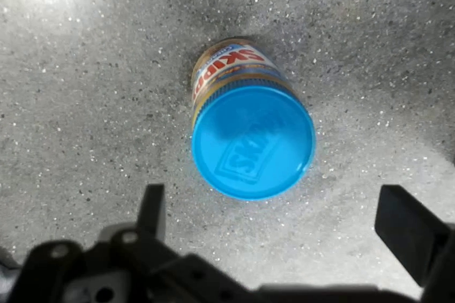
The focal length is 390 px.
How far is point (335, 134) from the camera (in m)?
0.38
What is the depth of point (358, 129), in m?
0.38
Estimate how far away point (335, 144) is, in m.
0.39
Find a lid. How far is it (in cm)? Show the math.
Location: (253, 144)
Edge pixels: (212, 186), (293, 96)
Apparent span = √((293 − 212)² + (186 − 96)²) = 121 px
True span ≈ 7.1 cm
Distance from the camera = focal length × true span ÷ apparent span = 390 × 7.1 ÷ 121 = 22.9 cm
